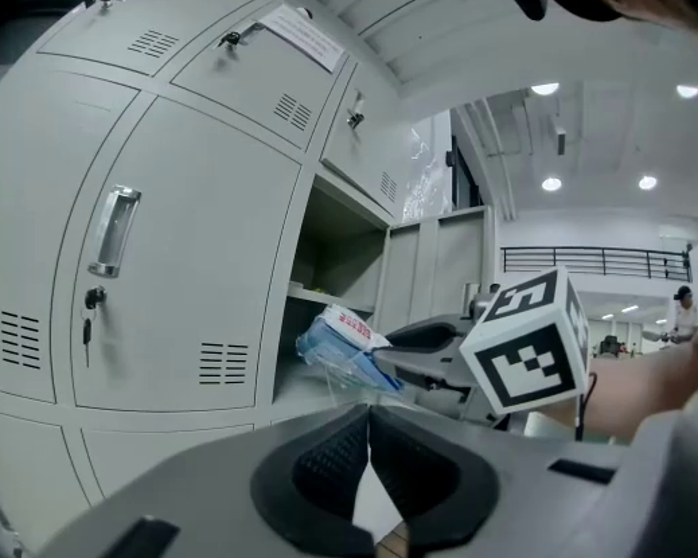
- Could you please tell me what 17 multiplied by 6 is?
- It is 102.
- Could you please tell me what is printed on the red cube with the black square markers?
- The cube is actually white, and it has black and white square marker patterns on it.
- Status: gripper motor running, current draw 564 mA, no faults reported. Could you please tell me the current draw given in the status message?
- The reported current draw is 564 mA.
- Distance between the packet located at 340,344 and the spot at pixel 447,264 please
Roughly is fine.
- 291 millimetres
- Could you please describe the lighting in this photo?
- Bright indoor lighting, with ceiling lights on
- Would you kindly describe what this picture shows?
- A wide-angle view shows grey metal lockers, one of them open, with a gripper holding a blue and white plastic package near it and a marker cube to the right.
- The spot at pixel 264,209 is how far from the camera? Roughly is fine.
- 307 millimetres
